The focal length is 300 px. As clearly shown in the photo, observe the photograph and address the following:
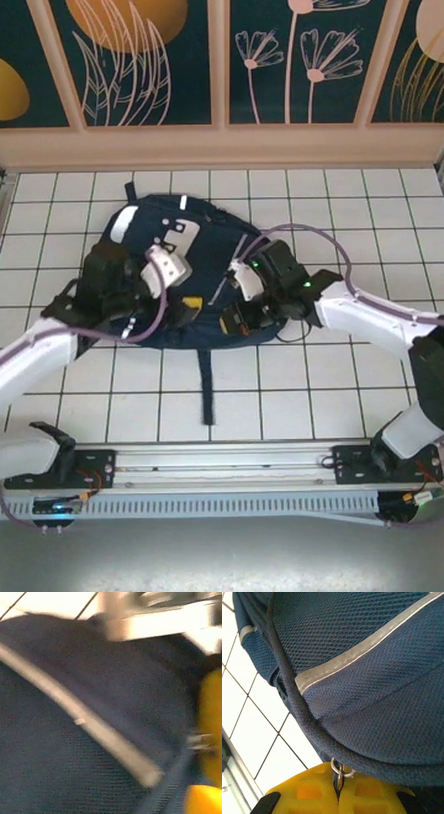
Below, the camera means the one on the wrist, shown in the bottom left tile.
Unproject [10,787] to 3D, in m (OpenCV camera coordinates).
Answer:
(-0.068, 0.058, 0.197)

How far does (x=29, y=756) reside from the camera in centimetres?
20.8

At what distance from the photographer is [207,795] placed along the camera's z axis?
0.09 meters

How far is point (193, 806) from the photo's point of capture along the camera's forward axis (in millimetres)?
99

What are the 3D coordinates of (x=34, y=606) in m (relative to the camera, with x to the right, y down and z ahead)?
(-0.109, -0.138, 0.409)

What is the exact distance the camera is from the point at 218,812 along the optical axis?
3.34 inches

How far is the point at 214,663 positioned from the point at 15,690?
5.98 inches

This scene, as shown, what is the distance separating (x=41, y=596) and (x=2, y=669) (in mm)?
213

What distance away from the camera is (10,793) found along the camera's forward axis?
19.5 centimetres

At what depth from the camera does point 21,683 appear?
0.24 metres

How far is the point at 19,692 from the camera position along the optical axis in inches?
9.36

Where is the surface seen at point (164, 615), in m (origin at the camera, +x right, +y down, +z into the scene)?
(0.020, -0.033, 0.114)

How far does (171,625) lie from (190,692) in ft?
0.33

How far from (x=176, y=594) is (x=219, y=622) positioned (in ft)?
0.19

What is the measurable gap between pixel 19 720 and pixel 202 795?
0.16m

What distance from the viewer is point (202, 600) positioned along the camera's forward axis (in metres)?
0.12

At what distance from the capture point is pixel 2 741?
8.49 inches
